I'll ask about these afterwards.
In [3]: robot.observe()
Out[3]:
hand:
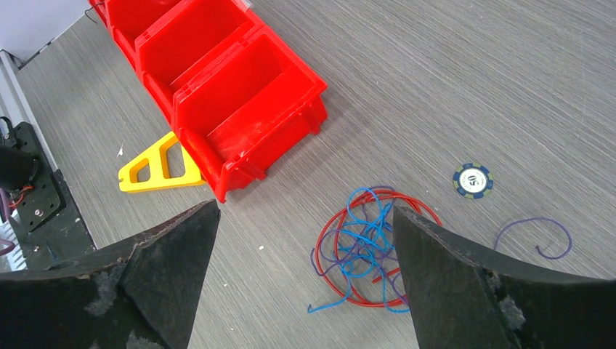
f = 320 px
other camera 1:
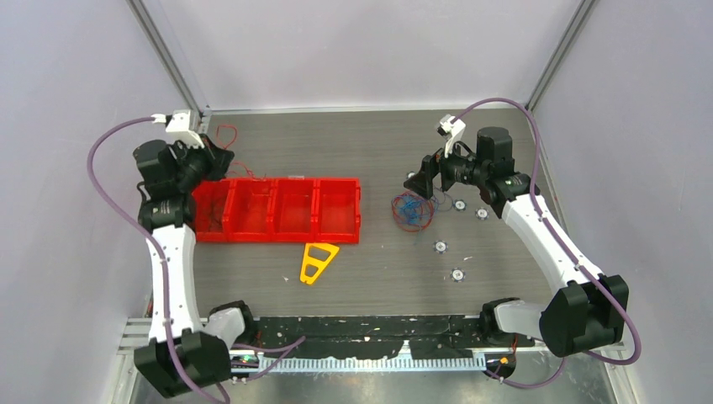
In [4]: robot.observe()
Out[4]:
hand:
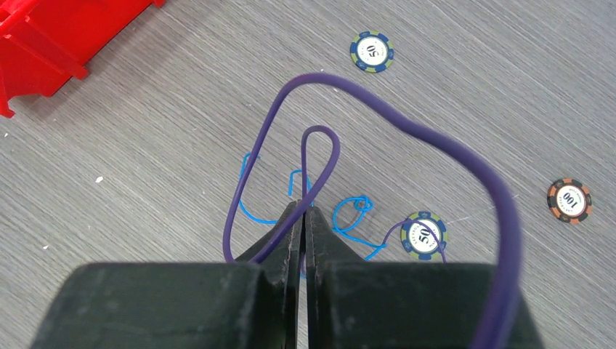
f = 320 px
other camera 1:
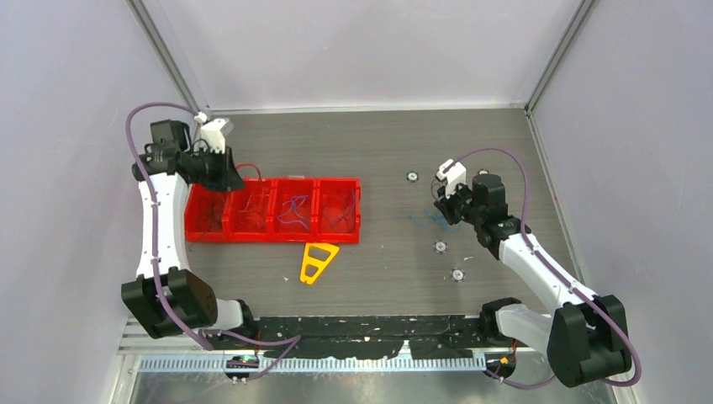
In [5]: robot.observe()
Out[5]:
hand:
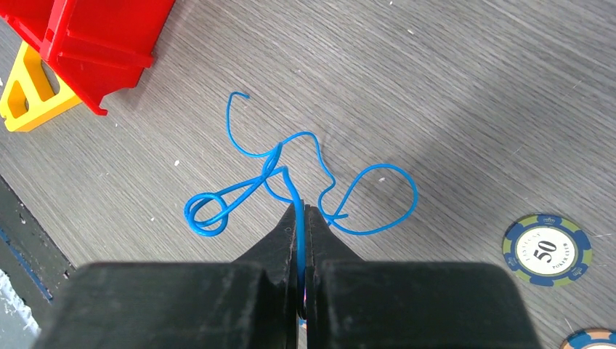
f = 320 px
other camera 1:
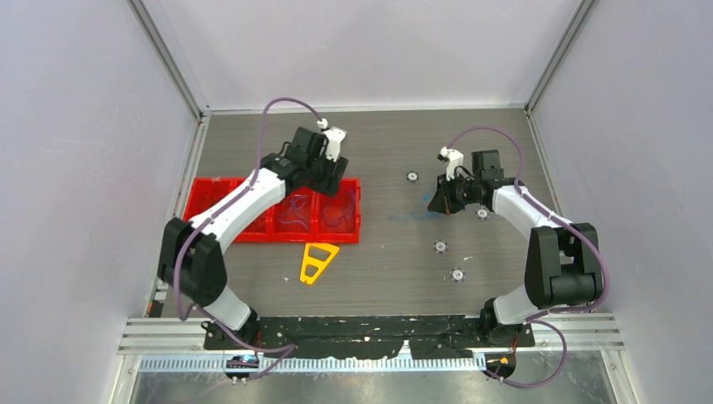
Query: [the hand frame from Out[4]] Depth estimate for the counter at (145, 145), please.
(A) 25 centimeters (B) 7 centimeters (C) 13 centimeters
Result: (A) 25 centimeters
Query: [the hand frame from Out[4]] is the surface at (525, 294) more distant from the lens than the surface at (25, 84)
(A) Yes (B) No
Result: (A) Yes
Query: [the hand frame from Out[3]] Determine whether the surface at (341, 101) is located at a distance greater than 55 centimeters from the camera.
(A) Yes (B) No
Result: (B) No
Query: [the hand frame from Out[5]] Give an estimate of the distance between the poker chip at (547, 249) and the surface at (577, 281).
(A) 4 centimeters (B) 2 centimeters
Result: (B) 2 centimeters
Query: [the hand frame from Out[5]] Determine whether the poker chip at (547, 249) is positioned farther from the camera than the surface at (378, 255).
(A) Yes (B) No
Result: (B) No
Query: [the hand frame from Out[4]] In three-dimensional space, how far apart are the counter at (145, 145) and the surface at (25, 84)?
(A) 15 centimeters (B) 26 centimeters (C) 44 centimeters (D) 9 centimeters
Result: (D) 9 centimeters
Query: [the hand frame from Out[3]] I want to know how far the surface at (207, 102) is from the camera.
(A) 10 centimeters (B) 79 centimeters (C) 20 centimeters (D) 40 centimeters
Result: (D) 40 centimeters
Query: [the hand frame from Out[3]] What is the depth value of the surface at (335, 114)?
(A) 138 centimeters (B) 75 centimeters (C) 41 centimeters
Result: (C) 41 centimeters
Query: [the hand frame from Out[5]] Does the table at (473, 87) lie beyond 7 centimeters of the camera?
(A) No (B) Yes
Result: (B) Yes
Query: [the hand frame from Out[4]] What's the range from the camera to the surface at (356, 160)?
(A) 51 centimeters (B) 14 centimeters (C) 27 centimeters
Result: (C) 27 centimeters
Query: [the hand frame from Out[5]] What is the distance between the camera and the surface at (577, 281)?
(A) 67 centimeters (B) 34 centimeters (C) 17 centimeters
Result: (C) 17 centimeters
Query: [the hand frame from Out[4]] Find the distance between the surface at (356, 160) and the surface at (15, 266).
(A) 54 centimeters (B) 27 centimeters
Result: (B) 27 centimeters
